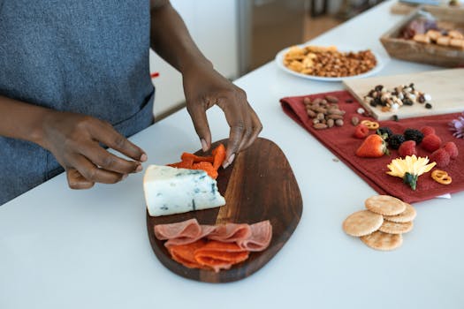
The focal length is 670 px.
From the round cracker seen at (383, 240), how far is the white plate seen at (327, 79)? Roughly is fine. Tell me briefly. That's roughly 516 millimetres.
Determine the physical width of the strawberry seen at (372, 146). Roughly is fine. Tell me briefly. Maybe 37 millimetres.
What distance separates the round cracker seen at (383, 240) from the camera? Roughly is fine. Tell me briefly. About 959 millimetres.
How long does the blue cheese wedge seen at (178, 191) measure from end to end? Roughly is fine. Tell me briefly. Around 118 millimetres long.
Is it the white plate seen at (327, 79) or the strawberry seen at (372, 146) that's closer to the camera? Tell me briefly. The strawberry.
